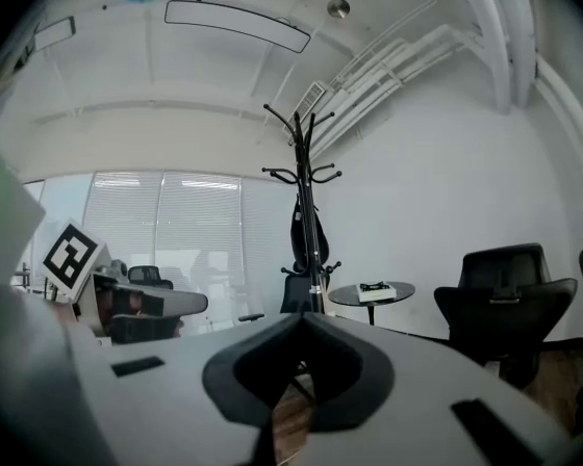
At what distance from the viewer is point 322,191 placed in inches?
104.31

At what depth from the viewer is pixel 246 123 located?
2335 millimetres

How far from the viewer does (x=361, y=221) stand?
1958mm

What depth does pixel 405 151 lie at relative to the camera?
1.367 metres

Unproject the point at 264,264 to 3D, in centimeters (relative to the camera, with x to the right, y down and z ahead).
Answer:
(-36.1, 42.9, 209.1)

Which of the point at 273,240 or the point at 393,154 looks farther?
the point at 273,240

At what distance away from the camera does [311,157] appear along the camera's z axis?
97.86 inches

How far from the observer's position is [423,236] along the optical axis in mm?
1250

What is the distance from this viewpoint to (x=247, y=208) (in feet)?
6.979

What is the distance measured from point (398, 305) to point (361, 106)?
2374 mm

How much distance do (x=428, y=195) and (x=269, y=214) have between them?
195.9cm

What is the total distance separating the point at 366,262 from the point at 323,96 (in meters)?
2.134

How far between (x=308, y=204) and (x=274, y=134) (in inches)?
103.42

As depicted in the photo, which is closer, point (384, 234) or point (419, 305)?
point (419, 305)

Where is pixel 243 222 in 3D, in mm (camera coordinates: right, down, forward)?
(-651, -147, 2071)

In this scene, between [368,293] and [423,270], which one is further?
[423,270]

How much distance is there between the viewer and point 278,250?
2.215 m

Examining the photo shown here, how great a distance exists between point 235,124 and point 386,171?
7.884ft

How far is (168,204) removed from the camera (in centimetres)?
169.2

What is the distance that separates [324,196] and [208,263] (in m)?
2.036

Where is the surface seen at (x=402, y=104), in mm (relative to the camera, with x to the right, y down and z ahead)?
(1279, -1537, 1287)

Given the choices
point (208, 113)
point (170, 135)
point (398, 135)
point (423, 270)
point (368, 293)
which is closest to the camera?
point (368, 293)

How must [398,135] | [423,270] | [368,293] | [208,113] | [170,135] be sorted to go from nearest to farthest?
[368,293]
[423,270]
[398,135]
[170,135]
[208,113]
